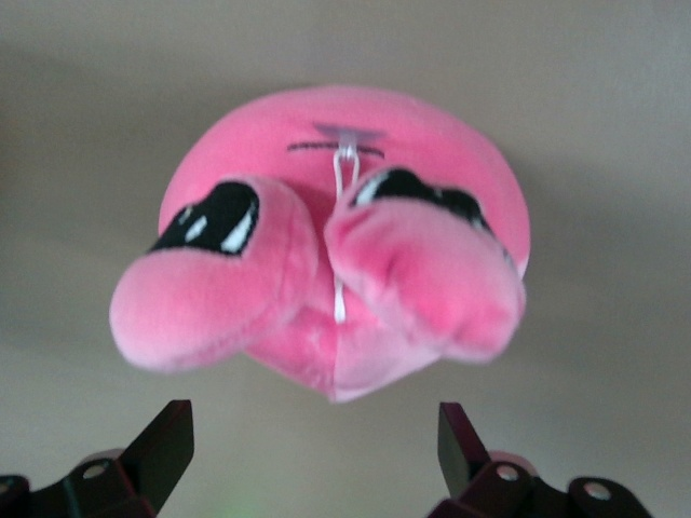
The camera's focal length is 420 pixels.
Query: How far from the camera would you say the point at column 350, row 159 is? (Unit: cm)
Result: 14.6 cm from the camera.
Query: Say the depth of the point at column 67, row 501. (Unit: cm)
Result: Roughly 9.7 cm.
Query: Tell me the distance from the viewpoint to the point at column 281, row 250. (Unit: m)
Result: About 0.108 m.
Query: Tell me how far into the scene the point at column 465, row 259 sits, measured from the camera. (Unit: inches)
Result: Estimated at 4.0 in.
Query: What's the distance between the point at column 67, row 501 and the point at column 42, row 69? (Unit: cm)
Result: Around 27.3 cm.
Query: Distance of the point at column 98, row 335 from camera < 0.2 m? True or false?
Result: False.
